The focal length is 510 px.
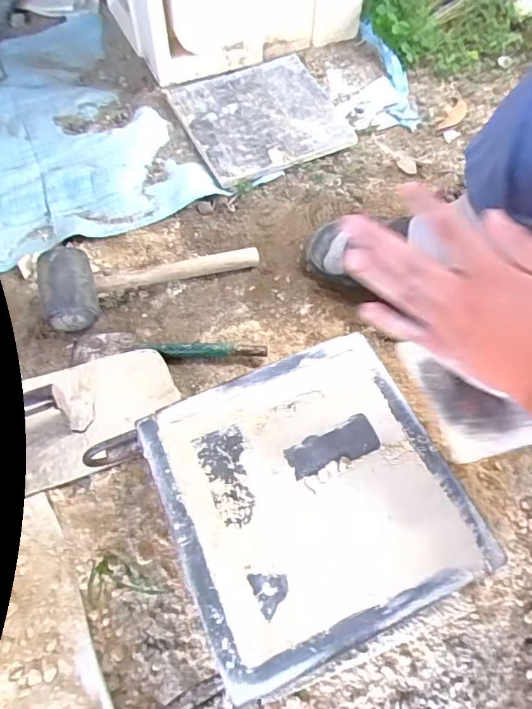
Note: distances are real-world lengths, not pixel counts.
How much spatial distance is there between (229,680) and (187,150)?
0.734m

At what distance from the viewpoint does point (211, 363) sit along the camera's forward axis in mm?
631

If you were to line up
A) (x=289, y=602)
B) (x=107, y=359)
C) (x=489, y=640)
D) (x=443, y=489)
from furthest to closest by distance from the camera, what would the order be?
(x=107, y=359), (x=489, y=640), (x=443, y=489), (x=289, y=602)

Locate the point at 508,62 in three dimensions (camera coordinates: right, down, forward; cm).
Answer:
(48.7, -58.6, 101.9)

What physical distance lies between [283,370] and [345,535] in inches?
6.35

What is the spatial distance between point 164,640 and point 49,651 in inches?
4.15

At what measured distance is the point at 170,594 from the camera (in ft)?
1.629

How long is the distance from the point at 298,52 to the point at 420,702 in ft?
3.238

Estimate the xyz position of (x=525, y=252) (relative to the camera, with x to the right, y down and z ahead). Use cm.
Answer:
(17.7, -7.0, 34.6)

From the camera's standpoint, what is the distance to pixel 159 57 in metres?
0.867

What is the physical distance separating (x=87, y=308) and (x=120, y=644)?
37.0 cm

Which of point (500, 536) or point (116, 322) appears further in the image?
point (116, 322)

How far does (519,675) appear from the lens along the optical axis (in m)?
0.477

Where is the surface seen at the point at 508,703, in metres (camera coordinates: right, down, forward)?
(0.222, 0.319, 0.465)

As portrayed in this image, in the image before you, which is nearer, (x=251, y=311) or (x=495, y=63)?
(x=251, y=311)

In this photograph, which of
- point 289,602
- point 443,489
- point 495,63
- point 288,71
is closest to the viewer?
point 289,602

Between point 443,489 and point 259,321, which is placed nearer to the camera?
point 443,489

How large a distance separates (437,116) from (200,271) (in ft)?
1.819

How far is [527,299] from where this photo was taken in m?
0.340

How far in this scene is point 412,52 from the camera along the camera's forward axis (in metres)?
0.952

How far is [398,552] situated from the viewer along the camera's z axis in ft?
1.352

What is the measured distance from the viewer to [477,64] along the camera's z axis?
3.304 ft

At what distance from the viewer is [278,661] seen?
37.4cm
